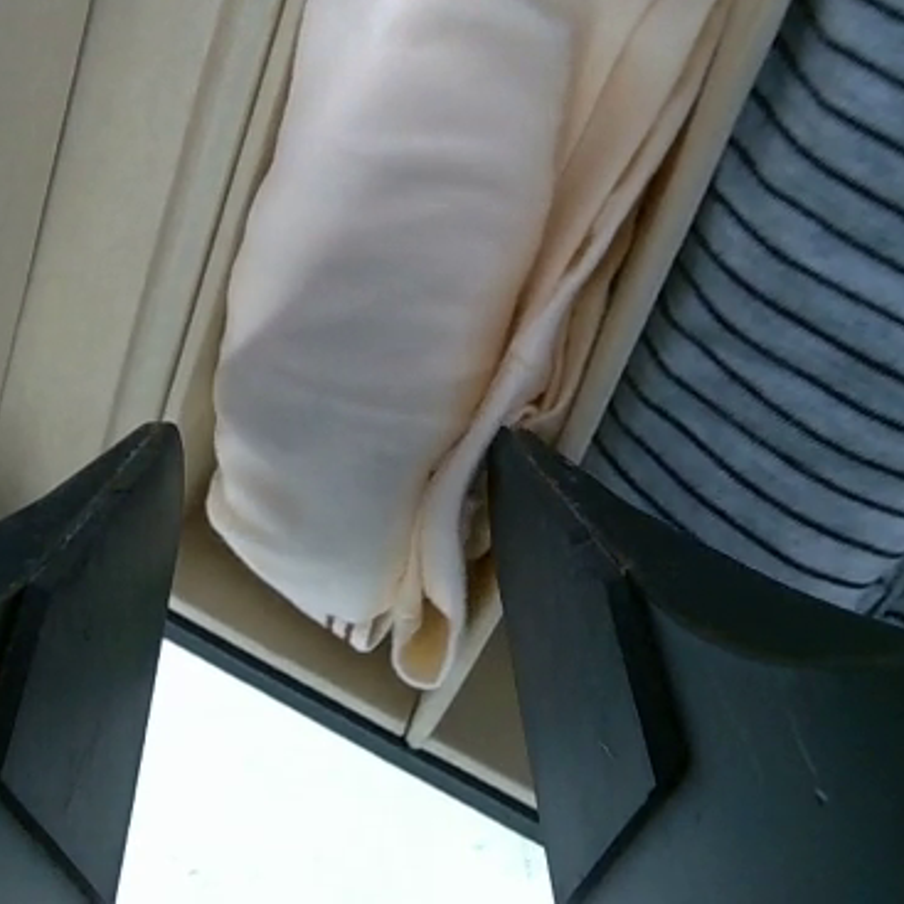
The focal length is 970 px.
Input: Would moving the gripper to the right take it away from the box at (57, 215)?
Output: Yes
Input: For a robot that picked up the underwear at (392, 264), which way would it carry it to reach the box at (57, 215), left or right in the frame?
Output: left
